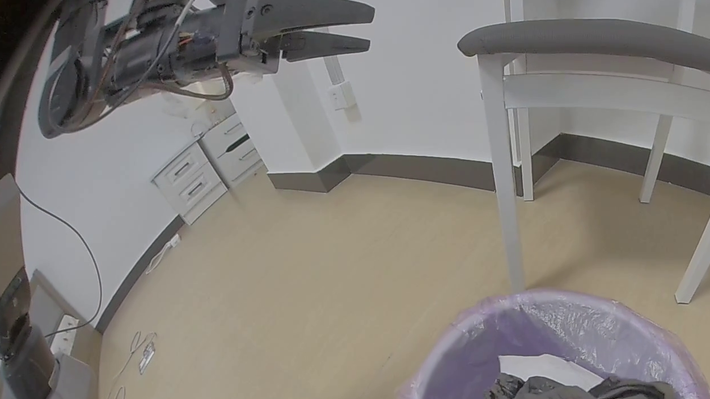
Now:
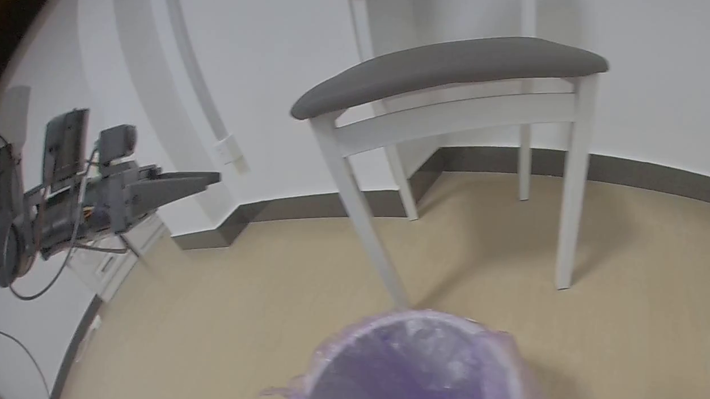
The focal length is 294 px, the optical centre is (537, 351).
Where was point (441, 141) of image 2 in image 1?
[565, 128]
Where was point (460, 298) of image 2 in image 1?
[574, 290]
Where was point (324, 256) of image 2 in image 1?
[430, 219]
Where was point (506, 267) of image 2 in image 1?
[624, 268]
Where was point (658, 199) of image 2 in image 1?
out of view
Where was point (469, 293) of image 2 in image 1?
[584, 286]
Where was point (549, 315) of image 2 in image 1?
[666, 327]
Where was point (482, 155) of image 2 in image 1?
[605, 150]
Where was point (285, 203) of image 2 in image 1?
[395, 160]
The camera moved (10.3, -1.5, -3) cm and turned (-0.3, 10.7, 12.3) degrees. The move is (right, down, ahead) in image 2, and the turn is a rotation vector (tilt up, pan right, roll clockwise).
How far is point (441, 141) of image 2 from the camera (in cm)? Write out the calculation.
In image 1: (565, 128)
Lens distortion: too large to triangulate
Estimated depth: about 82.0 cm
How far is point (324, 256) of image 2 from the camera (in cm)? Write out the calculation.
In image 1: (430, 219)
Lens distortion: too large to triangulate
Estimated depth: about 69.8 cm
